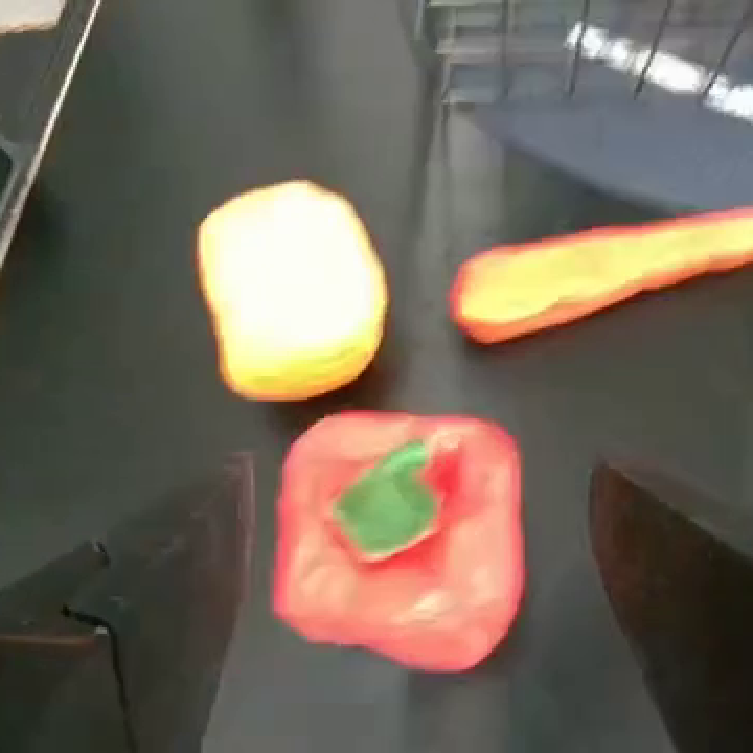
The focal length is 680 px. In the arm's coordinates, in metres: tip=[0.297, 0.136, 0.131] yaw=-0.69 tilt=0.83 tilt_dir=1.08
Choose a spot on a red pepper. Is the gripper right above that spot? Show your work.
Red pepper: pixel (400, 546)
Going straight down, the gripper lands at: (465, 562)
Offset right in the image: about -0.017 m
Offset up in the image: about 0.004 m
Image right, in the arm's axes = (cos(yaw), sin(yaw)) = (cos(-0.69), sin(-0.69)) = (0.771, -0.637)
Image up, in the arm's axes = (-sin(yaw), cos(yaw)) = (0.637, 0.771)
Move = offset right * image right + offset up * image up = -0.017 * (0.771, -0.637) + 0.004 * (0.637, 0.771) = (-0.011, 0.014) m
New position = tip + move = (0.297, 0.136) + (-0.011, 0.014) = (0.286, 0.150) m
Length of the move = sqrt((-0.011)^2 + 0.014^2) = 0.018 m
Lined up (within 0.02 m)? 0.018 < 0.02, so yes
